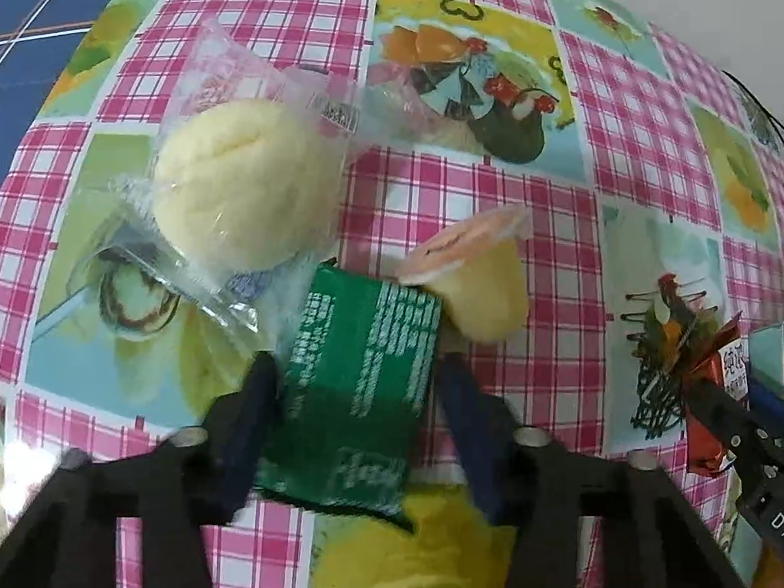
<question>I'd like to know the width of the green packet seen at [358, 368].</question>
<answer>4.0 cm.</answer>
